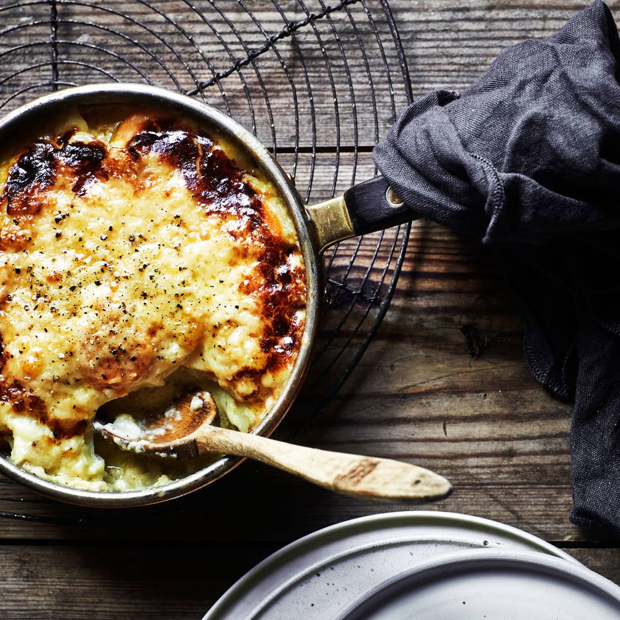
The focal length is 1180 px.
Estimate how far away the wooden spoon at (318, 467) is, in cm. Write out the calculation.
Edges: (95, 422), (449, 494)
True size across the line of sight ≈ 16.3 cm
Size in pixels = √((449 - 95)² + (494 - 422)²) = 361 px
Depth = focal length · true size / size in pixels = 1180 · 16.3 / 361 = 53.3 cm
